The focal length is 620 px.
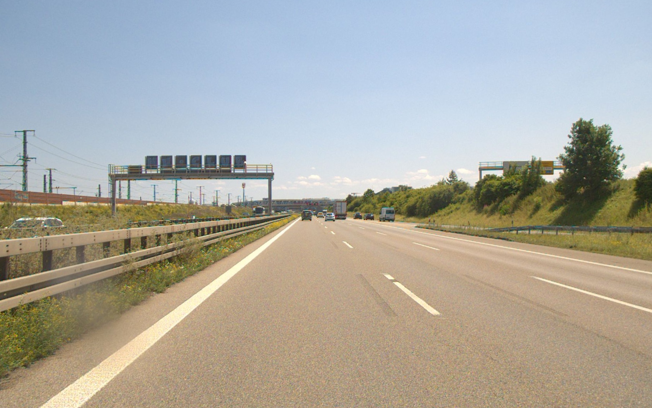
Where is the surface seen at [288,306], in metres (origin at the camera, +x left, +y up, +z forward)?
(0.62, -1.60, 10.22)

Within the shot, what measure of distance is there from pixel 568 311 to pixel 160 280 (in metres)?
7.56

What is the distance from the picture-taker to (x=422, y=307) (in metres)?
10.2

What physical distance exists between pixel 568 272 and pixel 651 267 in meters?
3.66

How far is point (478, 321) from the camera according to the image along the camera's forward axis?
891 centimetres

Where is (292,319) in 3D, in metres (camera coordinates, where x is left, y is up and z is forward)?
(0.48, -1.58, 8.99)

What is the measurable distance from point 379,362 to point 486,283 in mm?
7899

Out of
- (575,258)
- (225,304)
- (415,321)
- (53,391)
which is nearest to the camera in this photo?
(53,391)

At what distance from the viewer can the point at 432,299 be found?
1104cm

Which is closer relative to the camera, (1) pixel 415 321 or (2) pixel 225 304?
(1) pixel 415 321

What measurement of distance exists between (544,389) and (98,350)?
466 cm

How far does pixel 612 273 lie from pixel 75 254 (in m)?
13.6

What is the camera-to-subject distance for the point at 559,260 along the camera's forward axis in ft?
69.8

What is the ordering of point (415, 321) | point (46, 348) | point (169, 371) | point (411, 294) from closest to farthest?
point (169, 371) < point (46, 348) < point (415, 321) < point (411, 294)

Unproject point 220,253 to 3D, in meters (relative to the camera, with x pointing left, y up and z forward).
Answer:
(3.36, -1.50, 19.83)

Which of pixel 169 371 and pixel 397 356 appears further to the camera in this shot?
pixel 397 356

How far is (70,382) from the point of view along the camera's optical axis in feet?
18.3

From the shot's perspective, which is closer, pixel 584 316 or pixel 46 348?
pixel 46 348

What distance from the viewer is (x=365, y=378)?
5791mm

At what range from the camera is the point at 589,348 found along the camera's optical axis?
23.6ft

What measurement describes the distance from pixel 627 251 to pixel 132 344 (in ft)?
76.9

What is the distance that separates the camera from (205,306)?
10.0m

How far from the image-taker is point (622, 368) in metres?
6.30
